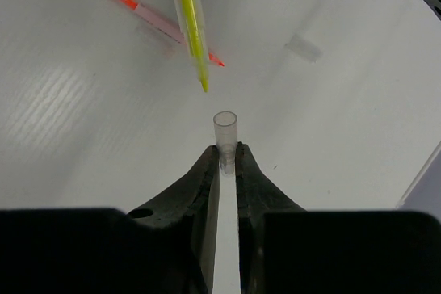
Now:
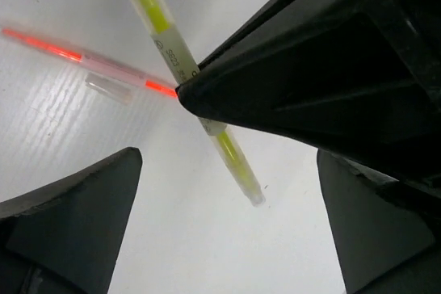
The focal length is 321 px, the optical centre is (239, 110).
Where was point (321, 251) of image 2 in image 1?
hidden
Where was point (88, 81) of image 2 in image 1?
[139, 29]
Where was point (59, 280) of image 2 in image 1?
on the gripper
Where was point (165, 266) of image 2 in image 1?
hidden
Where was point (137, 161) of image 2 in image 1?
on the gripper
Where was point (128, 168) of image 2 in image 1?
on the gripper
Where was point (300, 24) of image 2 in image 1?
moved
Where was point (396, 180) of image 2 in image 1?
on the gripper
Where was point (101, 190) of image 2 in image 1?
on the gripper
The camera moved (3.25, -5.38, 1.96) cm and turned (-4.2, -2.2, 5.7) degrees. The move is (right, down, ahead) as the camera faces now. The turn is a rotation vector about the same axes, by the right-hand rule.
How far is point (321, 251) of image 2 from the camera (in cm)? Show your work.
In image 1: hidden, so can't triangulate
Depth by eye: about 46.8 cm
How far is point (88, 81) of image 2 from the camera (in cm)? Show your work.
In image 1: (139, 29)
Lens distortion: small
Corrected for the turn = (139, 29) rotated by (4.2, 2.2, -5.7) degrees = (142, 15)
Disparity in y = 15 - 81 = -66 px
Pixels from centre = 15 - 110 = -95 px
Depth = (focal length * move down - pixels from centre * move ahead) / disparity = (321 * (-5.38) - (-95) * 1.96) / (-66) = (-1726.98 - (-186.2)) / (-66) = -1540.78 / (-66) = 23.3 cm
